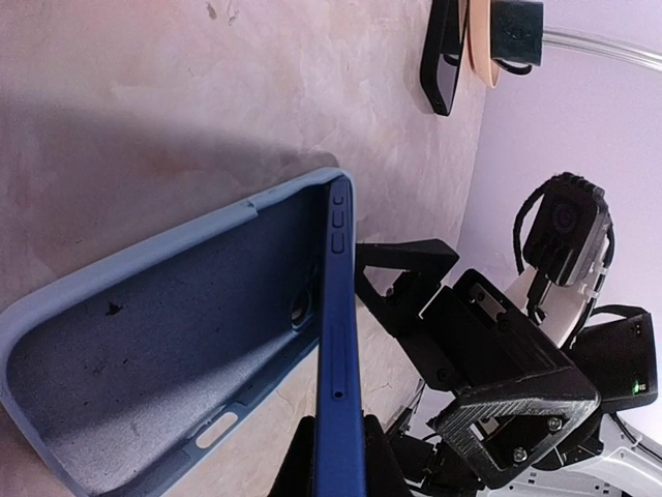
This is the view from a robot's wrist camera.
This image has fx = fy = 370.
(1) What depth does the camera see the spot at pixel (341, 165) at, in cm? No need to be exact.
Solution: 17 centimeters
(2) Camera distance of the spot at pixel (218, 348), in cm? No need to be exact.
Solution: 11 centimeters
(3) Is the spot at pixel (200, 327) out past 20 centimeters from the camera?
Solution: no
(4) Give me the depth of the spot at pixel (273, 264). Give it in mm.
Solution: 127 millimeters
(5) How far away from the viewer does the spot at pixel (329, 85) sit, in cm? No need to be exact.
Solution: 14 centimeters
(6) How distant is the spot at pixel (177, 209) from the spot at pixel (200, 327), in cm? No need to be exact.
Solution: 4 centimeters
